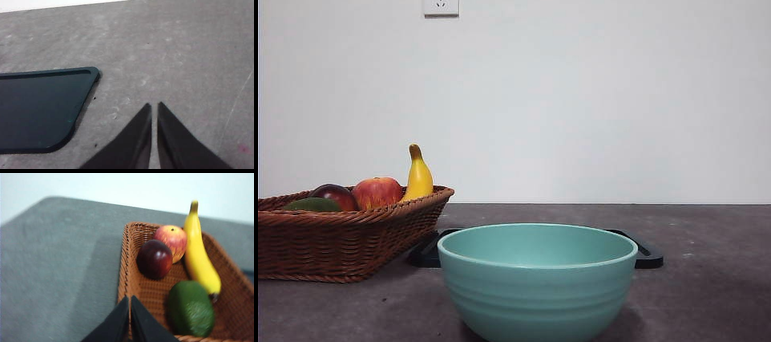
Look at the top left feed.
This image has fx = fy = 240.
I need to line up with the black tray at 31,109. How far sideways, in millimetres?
Left 169 mm.
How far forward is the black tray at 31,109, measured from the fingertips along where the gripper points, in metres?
0.180 m.
